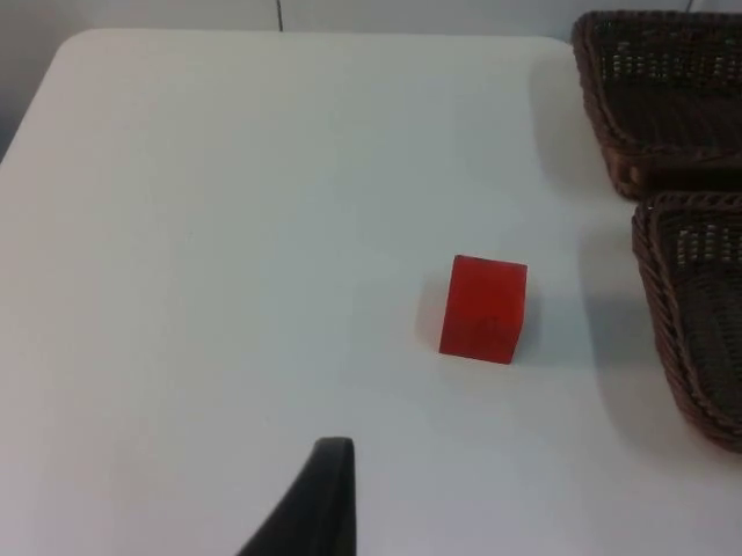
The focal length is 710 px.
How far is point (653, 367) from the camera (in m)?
0.477
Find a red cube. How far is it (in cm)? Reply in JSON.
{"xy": [485, 306], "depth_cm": 44.6}
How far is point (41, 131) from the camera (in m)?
0.613
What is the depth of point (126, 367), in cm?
46.9
